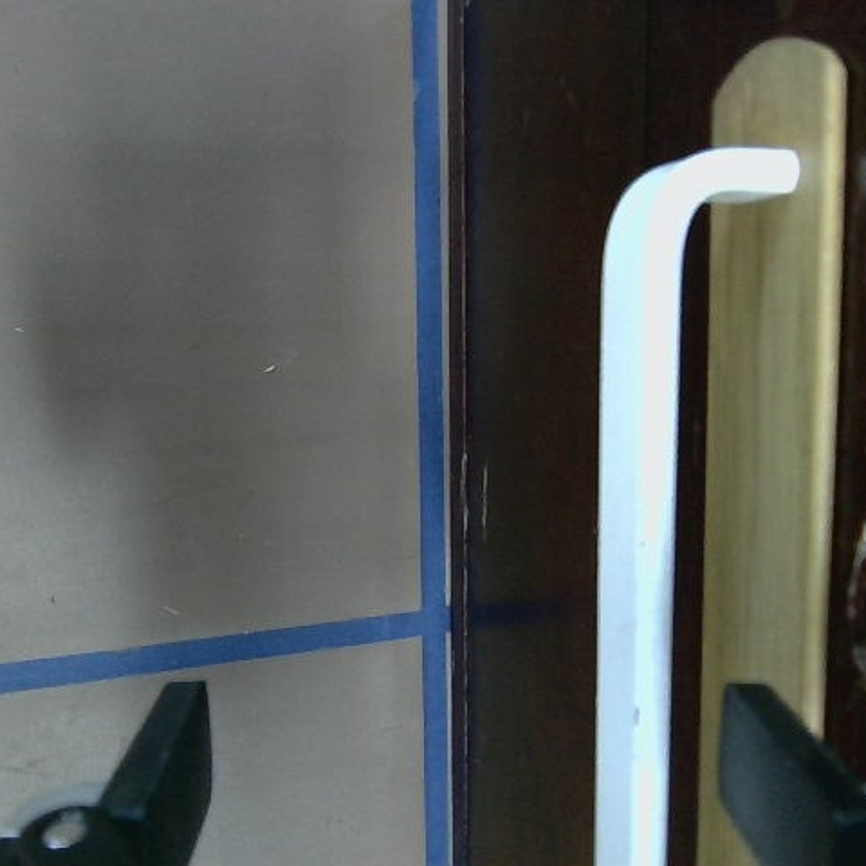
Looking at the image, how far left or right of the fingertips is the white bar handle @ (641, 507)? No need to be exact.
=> 3 cm to the right
